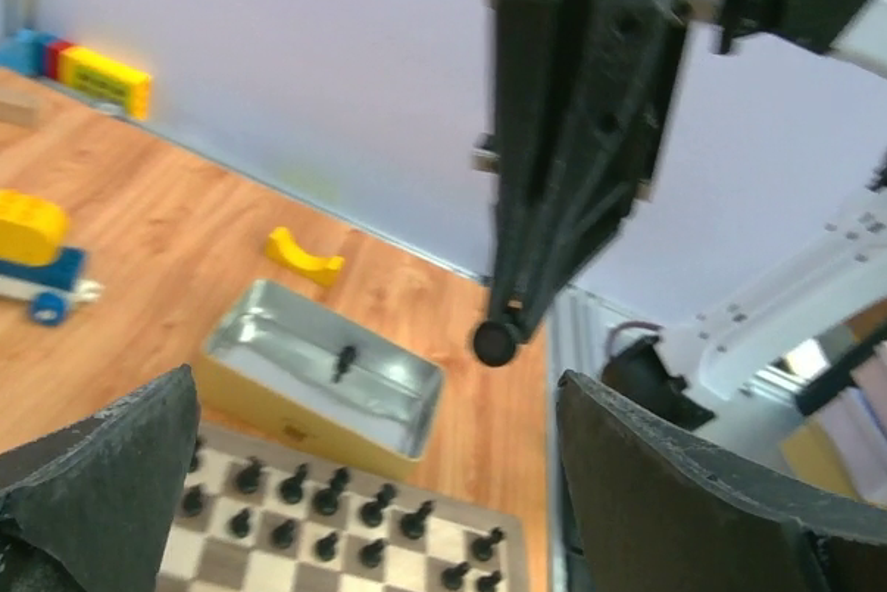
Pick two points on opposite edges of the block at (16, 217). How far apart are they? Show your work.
Physical size ~ 5.0 cm
Edges: (5, 259), (23, 194)
Apparent size = sqrt((23 - 5)**2 + (259 - 194)**2) = 67 px
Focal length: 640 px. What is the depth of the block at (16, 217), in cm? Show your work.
Depth = focal length * physical size / apparent size = 640 * 5.0 / 67 = 47.8 cm
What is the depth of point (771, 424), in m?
0.791
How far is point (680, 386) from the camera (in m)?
0.513
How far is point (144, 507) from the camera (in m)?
0.114
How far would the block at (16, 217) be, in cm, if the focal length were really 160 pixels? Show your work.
Depth = focal length * physical size / apparent size = 160 * 5.0 / 67 = 11.9 cm
